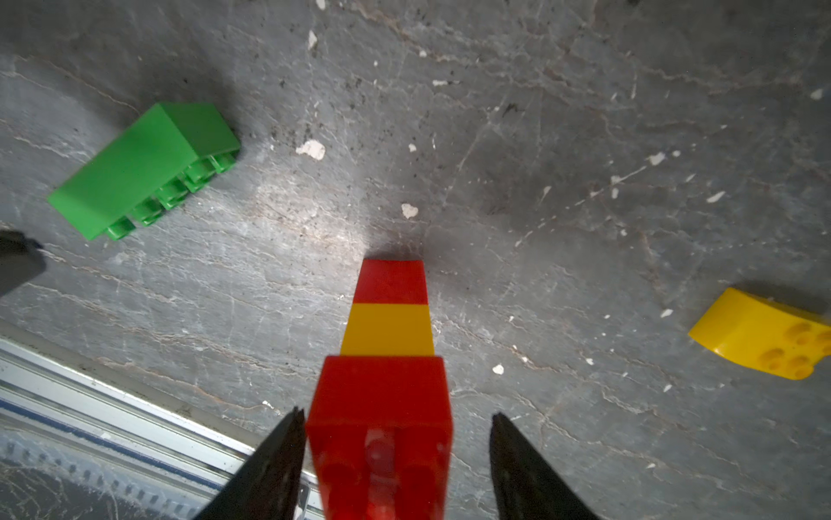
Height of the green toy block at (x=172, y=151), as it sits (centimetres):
3
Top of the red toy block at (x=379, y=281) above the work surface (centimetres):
3
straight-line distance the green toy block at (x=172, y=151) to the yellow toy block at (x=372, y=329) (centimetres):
9
